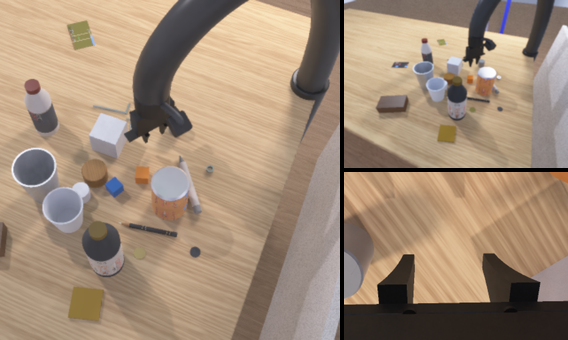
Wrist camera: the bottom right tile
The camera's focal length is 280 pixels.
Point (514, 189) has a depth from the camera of 17.2 cm.
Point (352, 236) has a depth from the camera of 15.9 cm.
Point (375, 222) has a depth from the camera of 17.4 cm.
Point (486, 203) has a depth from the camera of 17.5 cm.
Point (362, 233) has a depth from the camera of 16.9 cm.
